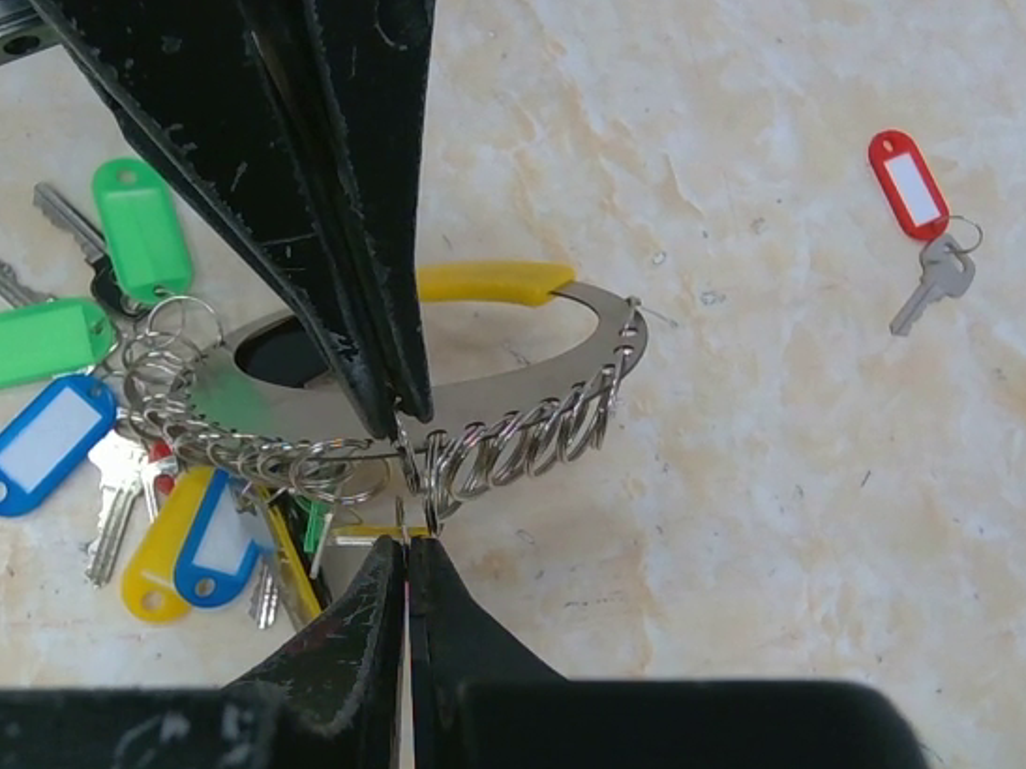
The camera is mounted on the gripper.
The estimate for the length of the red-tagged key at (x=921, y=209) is 4.9cm.
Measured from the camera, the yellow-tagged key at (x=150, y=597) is 21.3cm away.
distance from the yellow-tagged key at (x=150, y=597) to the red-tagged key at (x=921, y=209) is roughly 32.7cm
